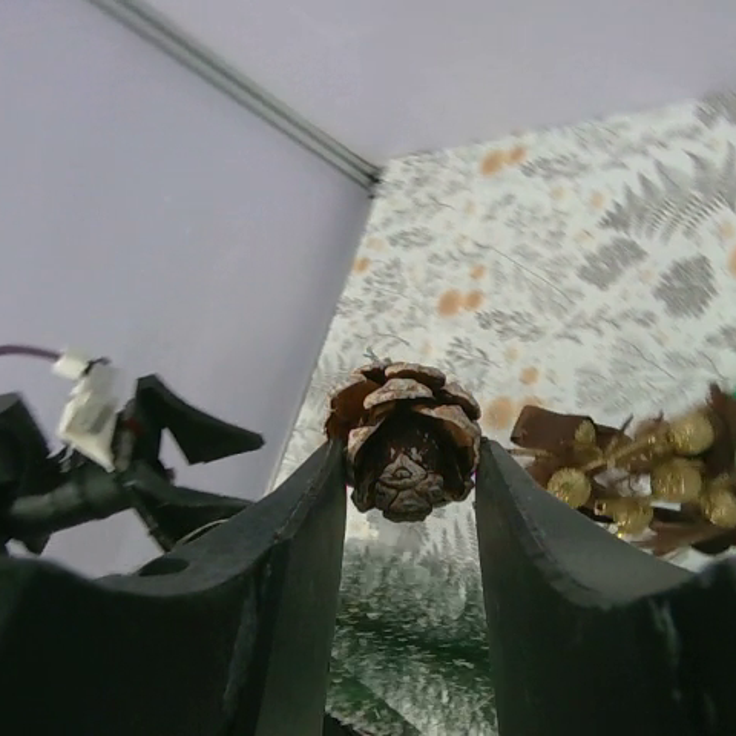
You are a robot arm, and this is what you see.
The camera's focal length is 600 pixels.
<question>Can you estimate how wide the pine cone at (407, 422) actually is?
[a] 0.018 m
[b] 0.035 m
[c] 0.009 m</question>
<answer>[b]</answer>
<question>Tell me the distance from the viewpoint to the pine cone at (407, 422).
[a] 0.432 m
[b] 0.142 m
[c] 0.298 m
[d] 0.206 m</question>
<answer>[b]</answer>
